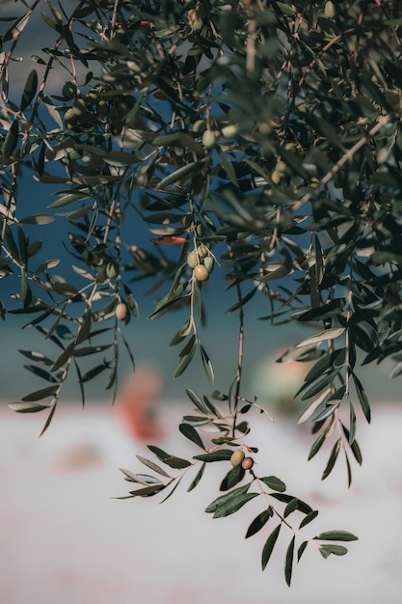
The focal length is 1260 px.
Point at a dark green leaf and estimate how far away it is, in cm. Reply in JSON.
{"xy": [227, 498], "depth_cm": 131.5}
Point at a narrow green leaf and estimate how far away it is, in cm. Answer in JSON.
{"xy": [321, 337], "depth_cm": 130.7}
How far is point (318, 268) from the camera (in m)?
1.247
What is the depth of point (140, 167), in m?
1.273
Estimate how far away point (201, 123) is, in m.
1.210
